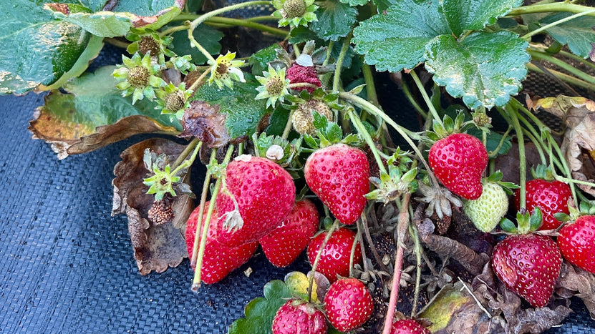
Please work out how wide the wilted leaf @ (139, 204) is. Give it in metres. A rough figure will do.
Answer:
Best guess: 0.03 m.
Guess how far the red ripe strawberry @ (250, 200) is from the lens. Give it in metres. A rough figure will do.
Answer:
0.27 m, roughly.
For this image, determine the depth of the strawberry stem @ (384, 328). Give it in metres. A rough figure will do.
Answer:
I'd estimate 0.26 m.
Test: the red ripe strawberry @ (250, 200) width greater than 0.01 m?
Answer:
yes
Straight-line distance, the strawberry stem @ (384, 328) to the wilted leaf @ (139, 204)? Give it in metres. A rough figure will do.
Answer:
Looks like 0.12 m.
